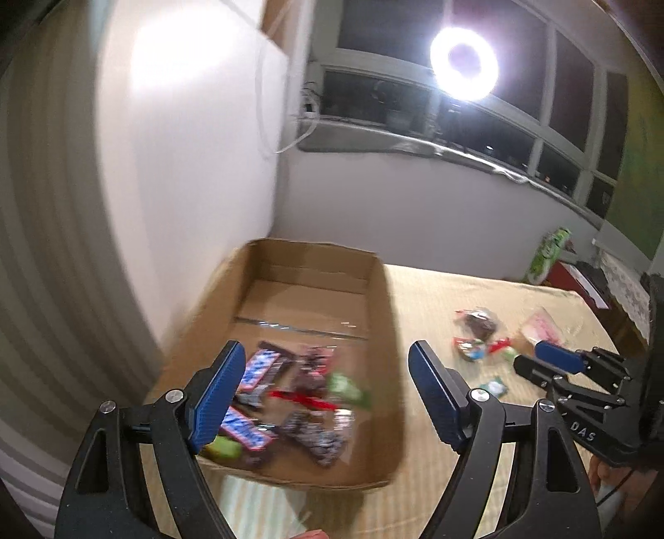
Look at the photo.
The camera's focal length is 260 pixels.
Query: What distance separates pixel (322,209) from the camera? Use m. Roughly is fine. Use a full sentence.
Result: The depth of pixel (322,209) is 0.78 meters.
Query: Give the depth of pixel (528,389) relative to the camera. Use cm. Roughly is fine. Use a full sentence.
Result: The depth of pixel (528,389) is 22 centimeters.
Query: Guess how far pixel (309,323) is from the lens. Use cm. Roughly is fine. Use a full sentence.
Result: Pixel (309,323) lies at roughly 28 centimeters from the camera.
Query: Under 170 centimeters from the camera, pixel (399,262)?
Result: yep
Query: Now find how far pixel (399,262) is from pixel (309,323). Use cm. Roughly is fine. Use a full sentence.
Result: The estimated distance from pixel (399,262) to pixel (309,323) is 68 centimeters.
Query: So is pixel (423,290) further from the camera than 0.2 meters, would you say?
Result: yep
